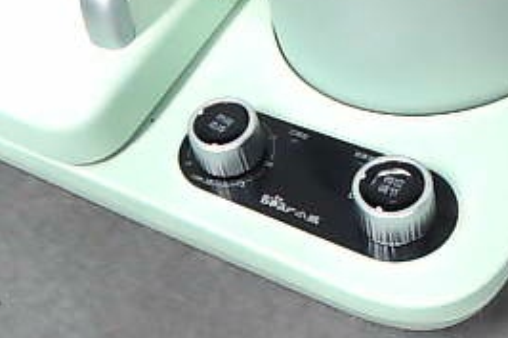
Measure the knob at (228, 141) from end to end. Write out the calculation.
True size: about 3.5 cm
Edge pixels: (210, 104), (243, 171)
Size in pixels = sqrt((243 - 210)^2 + (171 - 104)^2) = 75 px
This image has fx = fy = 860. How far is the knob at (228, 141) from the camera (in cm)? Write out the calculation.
Depth = focal length * true size / size in pixels = 860 * 3.5 / 75 = 40.1 cm
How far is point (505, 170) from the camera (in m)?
0.366
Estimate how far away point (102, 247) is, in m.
0.457
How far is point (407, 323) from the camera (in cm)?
35.5
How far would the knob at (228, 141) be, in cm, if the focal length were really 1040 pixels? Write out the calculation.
Depth = focal length * true size / size in pixels = 1040 * 3.5 / 75 = 48.5 cm
